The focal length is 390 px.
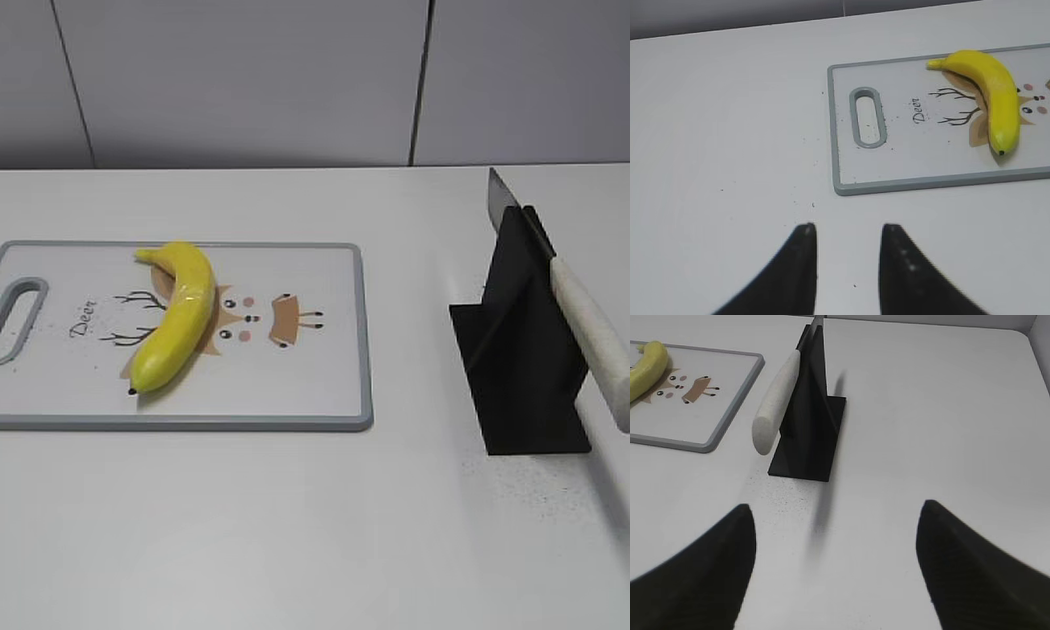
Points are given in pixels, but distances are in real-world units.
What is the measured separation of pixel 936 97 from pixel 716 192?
287 millimetres

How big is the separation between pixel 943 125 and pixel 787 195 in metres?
0.198

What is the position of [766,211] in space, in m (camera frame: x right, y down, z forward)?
(-0.076, 0.056, 0.412)

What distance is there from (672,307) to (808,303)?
1.005ft

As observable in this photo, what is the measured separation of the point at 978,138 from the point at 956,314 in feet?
1.313

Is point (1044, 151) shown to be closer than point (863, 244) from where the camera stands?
No

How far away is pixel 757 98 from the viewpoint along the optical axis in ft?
1.736

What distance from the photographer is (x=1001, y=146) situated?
406 millimetres

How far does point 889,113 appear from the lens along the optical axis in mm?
485

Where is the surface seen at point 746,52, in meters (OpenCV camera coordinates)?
(-0.143, -0.160, 0.599)

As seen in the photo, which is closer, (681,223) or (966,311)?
(966,311)

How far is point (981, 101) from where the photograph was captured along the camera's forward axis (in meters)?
0.481

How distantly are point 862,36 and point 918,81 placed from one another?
0.138m

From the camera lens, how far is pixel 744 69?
572mm

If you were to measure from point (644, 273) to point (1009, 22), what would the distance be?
58.1cm

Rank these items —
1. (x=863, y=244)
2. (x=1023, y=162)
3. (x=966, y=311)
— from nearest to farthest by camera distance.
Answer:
(x=966, y=311) → (x=863, y=244) → (x=1023, y=162)

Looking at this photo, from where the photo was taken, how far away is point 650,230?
409 millimetres

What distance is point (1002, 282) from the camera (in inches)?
13.62

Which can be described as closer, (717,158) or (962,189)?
(962,189)

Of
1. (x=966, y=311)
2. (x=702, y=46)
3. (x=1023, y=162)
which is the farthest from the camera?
(x=702, y=46)

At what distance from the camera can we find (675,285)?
36.8cm

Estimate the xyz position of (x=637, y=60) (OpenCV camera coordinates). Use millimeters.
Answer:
(-310, -149, 608)

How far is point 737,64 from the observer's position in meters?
0.581
